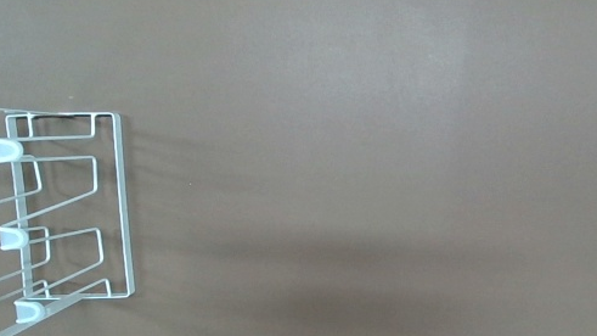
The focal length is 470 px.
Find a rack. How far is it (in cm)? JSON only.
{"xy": [68, 211], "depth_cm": 58.0}
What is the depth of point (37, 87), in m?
0.56
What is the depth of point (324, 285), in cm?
58.7
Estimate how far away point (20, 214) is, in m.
0.58
